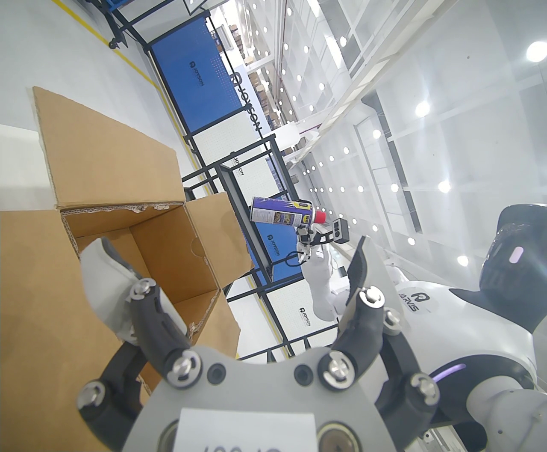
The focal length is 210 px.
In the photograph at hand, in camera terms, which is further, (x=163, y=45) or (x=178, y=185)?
(x=163, y=45)

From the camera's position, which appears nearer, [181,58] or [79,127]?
[79,127]

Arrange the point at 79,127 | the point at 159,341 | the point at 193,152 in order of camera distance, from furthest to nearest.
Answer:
1. the point at 193,152
2. the point at 79,127
3. the point at 159,341

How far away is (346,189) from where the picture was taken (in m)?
6.15

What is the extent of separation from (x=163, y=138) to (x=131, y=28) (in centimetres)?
162.0

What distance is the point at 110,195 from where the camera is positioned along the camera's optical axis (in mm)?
249

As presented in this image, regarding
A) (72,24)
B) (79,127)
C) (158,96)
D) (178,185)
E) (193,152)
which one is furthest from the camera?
(193,152)

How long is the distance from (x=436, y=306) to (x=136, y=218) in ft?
2.08

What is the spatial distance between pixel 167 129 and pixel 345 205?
214.31 inches

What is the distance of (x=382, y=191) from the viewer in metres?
5.07

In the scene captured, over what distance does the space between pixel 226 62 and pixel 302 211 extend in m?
3.54

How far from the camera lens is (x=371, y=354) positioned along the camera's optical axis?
0.06 m

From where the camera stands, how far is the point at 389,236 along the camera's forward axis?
5.27 m

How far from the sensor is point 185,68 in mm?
2897

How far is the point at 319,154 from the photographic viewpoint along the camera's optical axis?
6.29 m

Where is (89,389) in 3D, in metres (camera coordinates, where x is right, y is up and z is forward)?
(-0.060, -0.056, 0.065)

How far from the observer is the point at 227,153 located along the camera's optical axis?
318.9 cm

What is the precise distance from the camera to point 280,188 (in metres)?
3.29

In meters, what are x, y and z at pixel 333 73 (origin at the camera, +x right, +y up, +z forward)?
(1.632, 3.519, 4.464)

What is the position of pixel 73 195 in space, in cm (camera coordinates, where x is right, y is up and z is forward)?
(-19.1, 3.5, 19.8)

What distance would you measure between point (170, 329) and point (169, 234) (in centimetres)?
46.0

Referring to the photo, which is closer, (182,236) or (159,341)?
(159,341)

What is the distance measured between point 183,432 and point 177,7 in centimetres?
396.6
